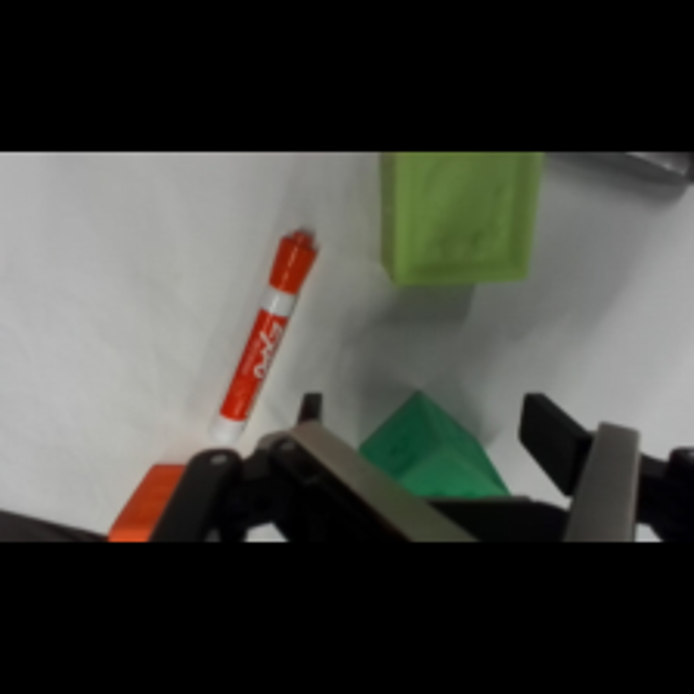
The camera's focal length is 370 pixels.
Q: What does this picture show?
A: It shows a robot gripper above a white surface with a red Expo marker and some green and orange block-like objects.
Q: camera to point [66, 302] distance pls
Report lengths in meters.
A: 0.195
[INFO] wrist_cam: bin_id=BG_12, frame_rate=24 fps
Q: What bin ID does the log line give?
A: BG_12
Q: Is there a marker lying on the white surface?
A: Yes, there is a marker on it.
Q: Work out which of the white tabletop at [109, 280] and point [416, 227] is closer to the camera.
A: point [416, 227]
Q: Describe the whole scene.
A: A black and grey gripper reaches in from the bottom of the view over a white surface. A red and white marker lies on the left, a light green block-like object sits at the top, and a darker green object with a pointed top is near the gripper's fingers. Part of an orange object shows at the lower left, and black bands fill the top and bottom of the image.
